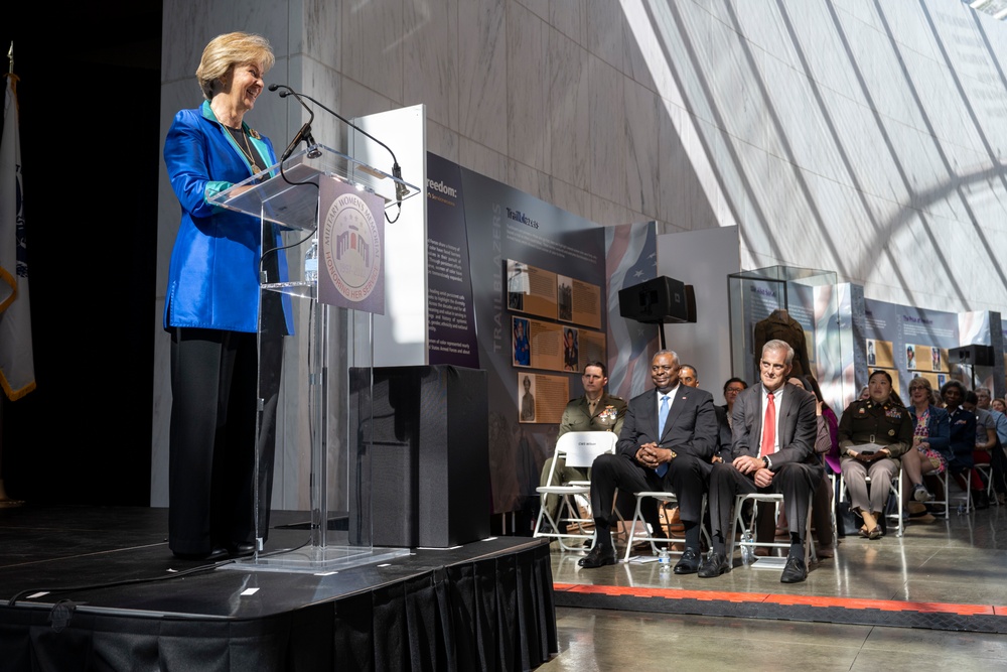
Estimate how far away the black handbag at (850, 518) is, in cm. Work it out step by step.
Edge pixels: (848, 501), (848, 535)
Physical size ≈ 26.8 cm
Size in the image = 535 - 501 = 34 px
Focal length ≈ 950 px
Distance from the camera = focal length × physical size / size in the image = 950 × 26.8 / 34 = 748.8 cm
